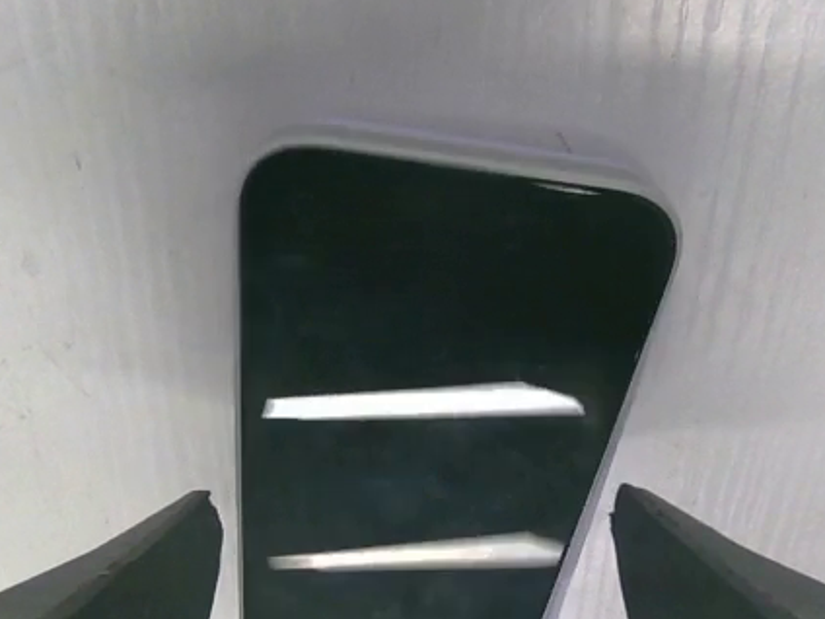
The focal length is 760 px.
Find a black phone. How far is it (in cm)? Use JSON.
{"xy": [450, 302], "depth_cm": 13.3}
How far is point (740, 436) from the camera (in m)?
0.16
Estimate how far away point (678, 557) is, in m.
0.11
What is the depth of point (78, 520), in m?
0.20
